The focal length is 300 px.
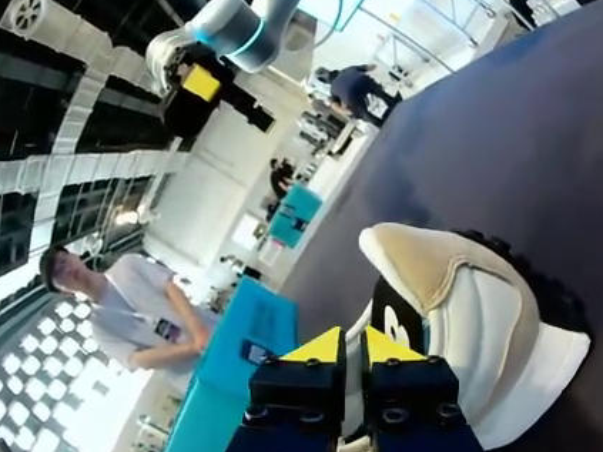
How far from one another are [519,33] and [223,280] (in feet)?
23.69

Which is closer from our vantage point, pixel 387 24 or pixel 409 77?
pixel 387 24

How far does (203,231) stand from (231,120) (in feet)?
9.02

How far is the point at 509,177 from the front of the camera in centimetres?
21.7

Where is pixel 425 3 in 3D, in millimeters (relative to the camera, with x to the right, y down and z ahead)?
(1181, -2325, 2307)

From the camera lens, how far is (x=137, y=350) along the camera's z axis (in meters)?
0.98

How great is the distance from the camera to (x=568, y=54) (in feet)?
0.59

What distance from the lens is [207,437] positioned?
35.5cm

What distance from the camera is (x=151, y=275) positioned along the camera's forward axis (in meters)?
1.16

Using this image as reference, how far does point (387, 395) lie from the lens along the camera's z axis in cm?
7.1

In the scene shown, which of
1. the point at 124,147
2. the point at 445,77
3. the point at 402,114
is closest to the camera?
the point at 445,77

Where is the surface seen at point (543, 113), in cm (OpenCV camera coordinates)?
(22.1, -10.6, 19.8)

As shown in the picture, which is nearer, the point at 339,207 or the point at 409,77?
the point at 339,207

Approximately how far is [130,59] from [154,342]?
5866mm

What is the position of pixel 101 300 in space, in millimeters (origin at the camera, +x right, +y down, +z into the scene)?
(-827, 301, 1008)

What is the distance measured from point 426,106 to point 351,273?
1.314 ft

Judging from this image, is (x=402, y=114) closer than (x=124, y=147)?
Yes

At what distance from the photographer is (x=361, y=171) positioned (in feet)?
2.71

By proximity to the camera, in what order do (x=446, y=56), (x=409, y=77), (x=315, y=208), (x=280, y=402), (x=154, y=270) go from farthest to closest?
(x=409, y=77), (x=446, y=56), (x=315, y=208), (x=154, y=270), (x=280, y=402)

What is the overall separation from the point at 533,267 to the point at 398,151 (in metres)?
0.49

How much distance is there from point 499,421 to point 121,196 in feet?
27.56

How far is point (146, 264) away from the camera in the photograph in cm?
118.4

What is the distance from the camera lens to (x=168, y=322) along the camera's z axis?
3.503ft
